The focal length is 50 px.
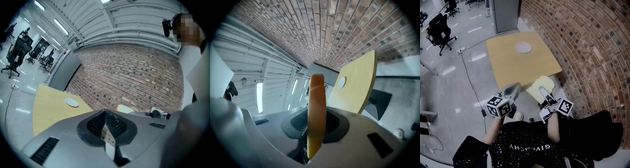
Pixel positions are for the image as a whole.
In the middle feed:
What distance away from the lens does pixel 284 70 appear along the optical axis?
8.128 feet

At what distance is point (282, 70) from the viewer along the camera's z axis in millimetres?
2289

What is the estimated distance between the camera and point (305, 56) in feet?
4.887

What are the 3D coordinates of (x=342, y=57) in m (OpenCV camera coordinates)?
(0.480, -0.448, 0.767)

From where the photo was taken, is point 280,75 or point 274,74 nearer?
point 274,74

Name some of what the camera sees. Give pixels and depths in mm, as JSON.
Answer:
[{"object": "plate", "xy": [341, 82], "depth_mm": 555}, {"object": "slice", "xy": [316, 108], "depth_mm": 68}]

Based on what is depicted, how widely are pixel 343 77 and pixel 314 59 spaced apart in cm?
121.0

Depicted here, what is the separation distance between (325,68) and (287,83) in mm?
2886

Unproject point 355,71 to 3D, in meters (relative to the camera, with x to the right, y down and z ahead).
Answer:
(0.353, -0.103, 0.362)

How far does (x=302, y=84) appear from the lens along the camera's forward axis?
4999 millimetres

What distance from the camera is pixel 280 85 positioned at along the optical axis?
2.548 meters

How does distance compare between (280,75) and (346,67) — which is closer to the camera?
(346,67)

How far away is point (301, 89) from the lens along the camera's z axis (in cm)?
501.8

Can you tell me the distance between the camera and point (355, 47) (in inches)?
16.55

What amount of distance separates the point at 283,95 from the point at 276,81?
161.5 cm

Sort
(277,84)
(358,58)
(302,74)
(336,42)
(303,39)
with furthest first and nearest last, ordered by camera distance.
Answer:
(302,74), (277,84), (303,39), (336,42), (358,58)

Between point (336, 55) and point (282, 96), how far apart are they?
3935 millimetres

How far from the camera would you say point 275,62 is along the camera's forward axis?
5.499 feet
